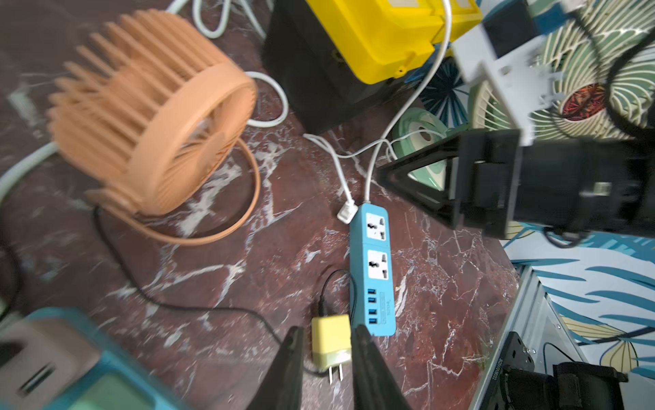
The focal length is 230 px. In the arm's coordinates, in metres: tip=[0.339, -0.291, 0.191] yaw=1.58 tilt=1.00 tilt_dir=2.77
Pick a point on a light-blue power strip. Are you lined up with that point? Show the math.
Light-blue power strip: pixel (369, 225)
Where the gripper would land, going straight down: (239, 324)
Gap right in the image ≈ 0.155 m
Gap up in the image ≈ 0.117 m
Image right, in the arm's axes = (cos(yaw), sin(yaw)) = (cos(1.58), sin(1.58)) = (-0.009, 1.000)
Image up, in the arm's axes = (-sin(yaw), cos(yaw)) = (-1.000, -0.009)
Move = gap right · image right + gap up · image up = 0.155 · (-0.009, 1.000) + 0.117 · (-1.000, -0.009) = (-0.118, 0.154) m
Target = tip + move = (0.339, -0.291) + (-0.118, 0.154) = (0.221, -0.137) m
Distance to move = √((-0.118)² + 0.154²) = 0.194 m
Lined up (within 0.02 m)? 0.194 ≥ 0.02, so no
